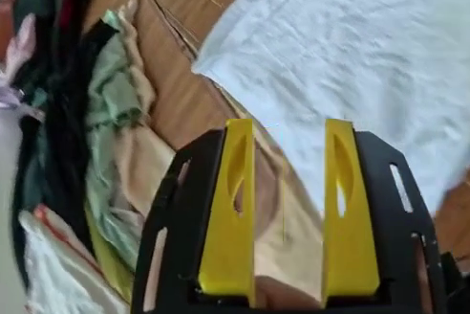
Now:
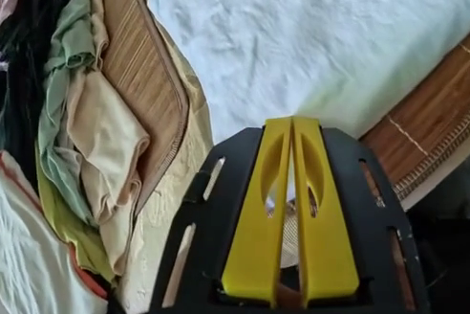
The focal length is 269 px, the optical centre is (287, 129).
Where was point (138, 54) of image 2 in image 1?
[199, 115]
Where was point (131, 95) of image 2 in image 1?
hidden
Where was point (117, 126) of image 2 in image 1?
hidden
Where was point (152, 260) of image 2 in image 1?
out of view
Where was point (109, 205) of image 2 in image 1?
hidden
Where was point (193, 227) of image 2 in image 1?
on the gripper
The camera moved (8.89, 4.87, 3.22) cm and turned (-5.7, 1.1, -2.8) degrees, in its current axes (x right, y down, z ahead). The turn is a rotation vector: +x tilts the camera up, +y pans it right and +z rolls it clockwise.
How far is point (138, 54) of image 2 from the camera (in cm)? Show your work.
Same point in image 1: (199, 115)
Lens distortion: too large to triangulate
Depth by eye ≈ 37.5 cm
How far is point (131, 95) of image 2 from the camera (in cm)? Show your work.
Same point in image 1: hidden, so can't triangulate
Depth by eye ≈ 37.0 cm
